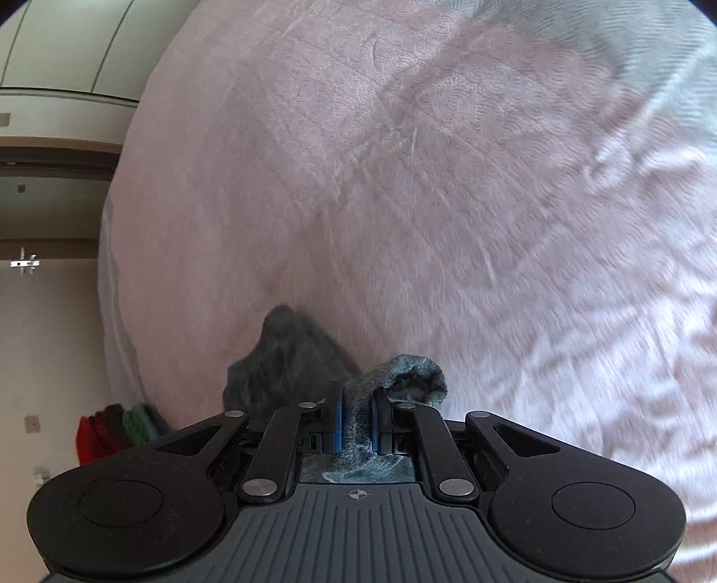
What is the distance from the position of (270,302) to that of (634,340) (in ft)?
1.09

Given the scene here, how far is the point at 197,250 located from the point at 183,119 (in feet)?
0.96

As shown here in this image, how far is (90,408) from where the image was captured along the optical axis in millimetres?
1243

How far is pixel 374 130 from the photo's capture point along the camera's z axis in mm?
264

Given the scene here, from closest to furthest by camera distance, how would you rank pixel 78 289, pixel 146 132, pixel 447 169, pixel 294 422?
pixel 294 422
pixel 447 169
pixel 146 132
pixel 78 289

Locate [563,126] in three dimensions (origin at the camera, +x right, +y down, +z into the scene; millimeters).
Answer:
(135, -121, 165)

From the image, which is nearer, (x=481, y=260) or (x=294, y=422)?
(x=294, y=422)

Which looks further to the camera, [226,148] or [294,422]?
[226,148]

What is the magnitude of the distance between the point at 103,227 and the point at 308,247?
1139mm

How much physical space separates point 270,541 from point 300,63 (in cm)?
42.8

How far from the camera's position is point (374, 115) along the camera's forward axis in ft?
0.86

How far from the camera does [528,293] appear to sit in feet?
0.62

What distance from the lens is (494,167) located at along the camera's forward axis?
0.20 meters

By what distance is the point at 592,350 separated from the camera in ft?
0.54

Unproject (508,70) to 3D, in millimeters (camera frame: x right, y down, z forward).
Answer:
(112, -180, 184)

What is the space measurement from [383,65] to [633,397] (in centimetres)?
33.2

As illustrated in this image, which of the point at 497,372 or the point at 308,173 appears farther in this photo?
the point at 308,173

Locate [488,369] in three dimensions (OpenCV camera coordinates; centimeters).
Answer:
(8.5, 3.8, 20.7)

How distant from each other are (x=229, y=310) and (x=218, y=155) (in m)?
0.23

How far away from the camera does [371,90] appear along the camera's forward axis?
263 millimetres

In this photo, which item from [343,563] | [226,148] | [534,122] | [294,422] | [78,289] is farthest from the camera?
[78,289]

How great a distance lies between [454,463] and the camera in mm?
65

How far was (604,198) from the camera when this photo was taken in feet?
0.51
